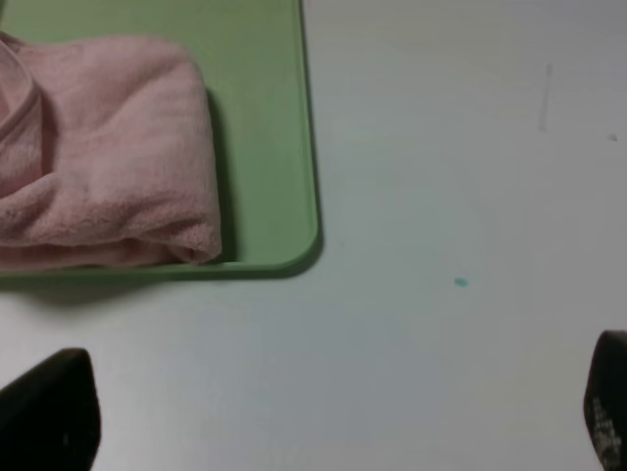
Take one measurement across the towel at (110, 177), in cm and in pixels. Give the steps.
Physical size ≈ 16.6 cm
Edge pixels: (110, 36), (110, 264)
Size in the image = 264 - 36 = 228 px
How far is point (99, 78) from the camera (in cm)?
40.9
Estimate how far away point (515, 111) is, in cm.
50.8
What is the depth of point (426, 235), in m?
0.436
